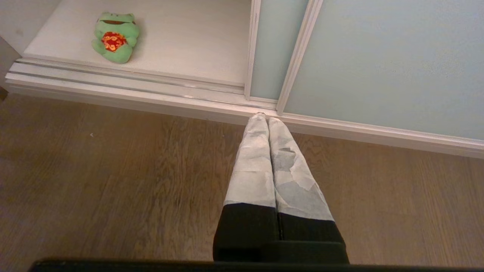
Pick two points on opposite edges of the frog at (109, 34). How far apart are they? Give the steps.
Real size ≈ 12.5 cm
Opposite edges: (94, 31), (136, 41)
Size in the image = √((136 − 94)² + (41 − 31)²) = 43 px
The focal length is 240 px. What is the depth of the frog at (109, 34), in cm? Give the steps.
Depth = focal length × real size / size in the image = 240 × 12.5 / 43 = 69.8 cm
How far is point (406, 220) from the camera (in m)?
0.69
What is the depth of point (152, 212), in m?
0.65
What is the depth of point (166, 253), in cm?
61.3
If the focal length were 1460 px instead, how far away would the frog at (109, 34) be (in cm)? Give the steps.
Depth = focal length × real size / size in the image = 1460 × 12.5 / 43 = 424.4 cm
